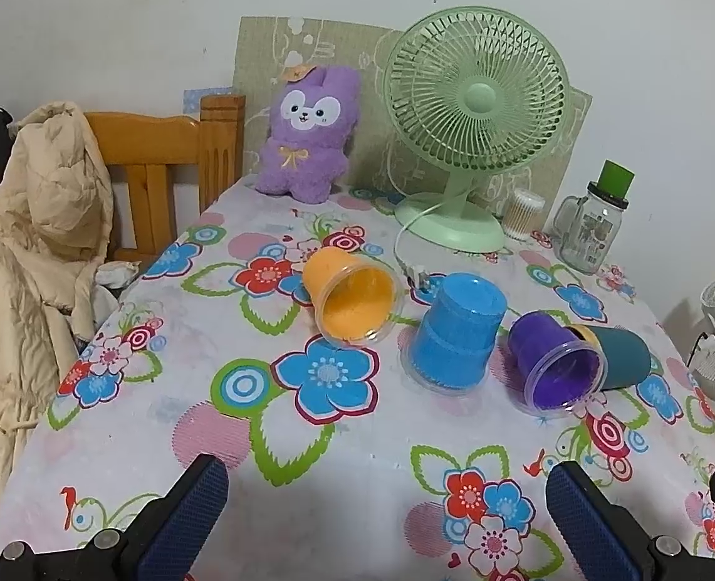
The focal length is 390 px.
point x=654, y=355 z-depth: 0.403 m
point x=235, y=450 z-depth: 0.231 m
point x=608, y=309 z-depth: 0.476 m
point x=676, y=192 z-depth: 0.582 m
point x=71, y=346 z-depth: 0.393 m
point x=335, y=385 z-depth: 0.292 m
